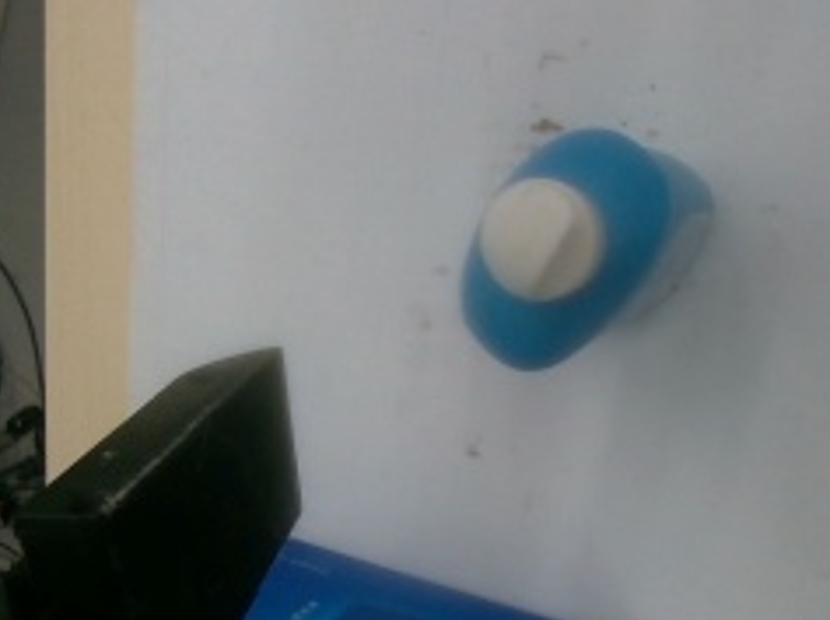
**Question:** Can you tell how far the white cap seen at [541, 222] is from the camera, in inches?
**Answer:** 7.8

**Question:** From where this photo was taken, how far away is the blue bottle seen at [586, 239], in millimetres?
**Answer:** 202

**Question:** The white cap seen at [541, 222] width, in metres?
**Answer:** 0.033

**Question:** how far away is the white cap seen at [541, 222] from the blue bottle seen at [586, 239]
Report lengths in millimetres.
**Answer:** 13

